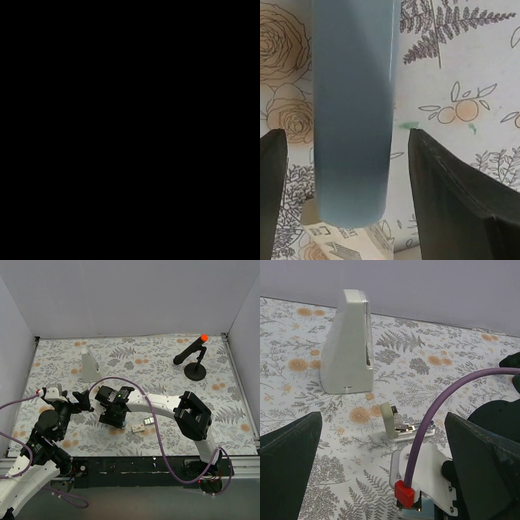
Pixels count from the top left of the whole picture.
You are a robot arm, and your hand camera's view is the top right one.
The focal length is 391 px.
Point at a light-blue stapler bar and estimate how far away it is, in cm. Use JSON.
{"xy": [352, 112], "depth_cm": 13.1}
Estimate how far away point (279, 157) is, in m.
0.127
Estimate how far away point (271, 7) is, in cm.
15.7
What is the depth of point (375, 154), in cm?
13.8
